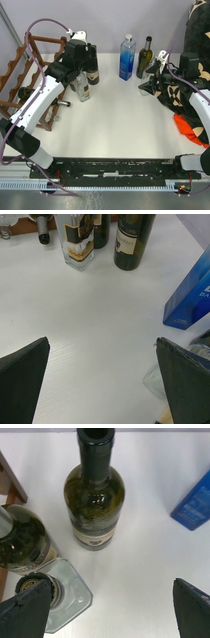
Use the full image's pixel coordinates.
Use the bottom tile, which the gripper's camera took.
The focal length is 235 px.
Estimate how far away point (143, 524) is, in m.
0.475
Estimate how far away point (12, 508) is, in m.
0.246
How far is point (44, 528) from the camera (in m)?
0.278
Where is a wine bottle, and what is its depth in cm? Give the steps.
Position in the image: (94, 494)
Edges: (64, 485), (123, 485)
Size in the image = 123 - 64 = 59 px
True size: about 6.8 cm
Depth = focal length * true size / size in the image = 235 * 6.8 / 59 = 27.1 cm
